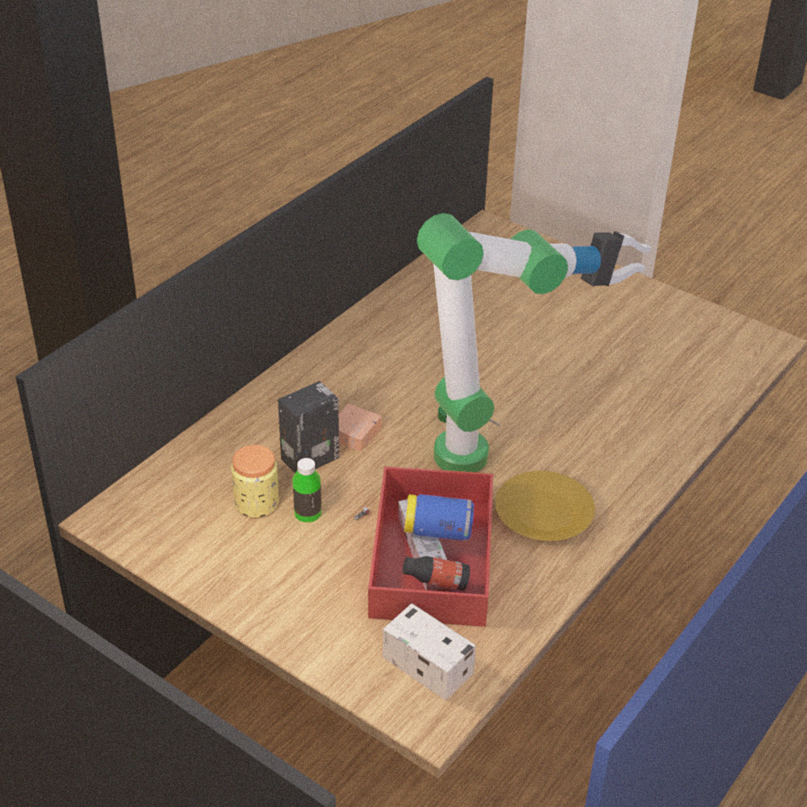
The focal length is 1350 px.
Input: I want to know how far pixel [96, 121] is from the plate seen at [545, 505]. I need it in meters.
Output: The distance is about 1.5 m.
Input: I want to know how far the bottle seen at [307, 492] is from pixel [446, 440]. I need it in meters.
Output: The distance is about 0.3 m.
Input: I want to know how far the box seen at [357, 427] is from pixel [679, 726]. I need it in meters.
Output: The distance is about 0.9 m.
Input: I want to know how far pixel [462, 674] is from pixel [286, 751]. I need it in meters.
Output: The distance is about 0.8 m.
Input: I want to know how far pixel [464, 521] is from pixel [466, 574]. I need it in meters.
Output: The distance is about 0.1 m.
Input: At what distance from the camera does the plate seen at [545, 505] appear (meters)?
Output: Roughly 2.5 m.
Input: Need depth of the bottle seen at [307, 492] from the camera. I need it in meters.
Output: It's roughly 2.4 m from the lens.
